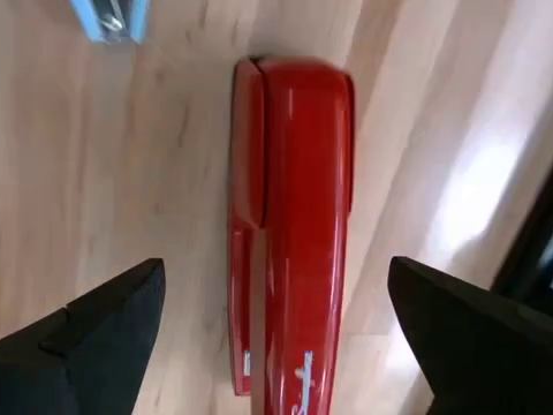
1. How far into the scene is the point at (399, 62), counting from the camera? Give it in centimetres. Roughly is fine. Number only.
17
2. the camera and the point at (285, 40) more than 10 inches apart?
Nope.
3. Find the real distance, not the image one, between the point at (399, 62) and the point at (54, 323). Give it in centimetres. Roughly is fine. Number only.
17
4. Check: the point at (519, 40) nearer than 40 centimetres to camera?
Yep.
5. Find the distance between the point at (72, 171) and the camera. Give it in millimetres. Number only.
152
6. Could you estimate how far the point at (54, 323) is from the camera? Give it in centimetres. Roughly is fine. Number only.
6
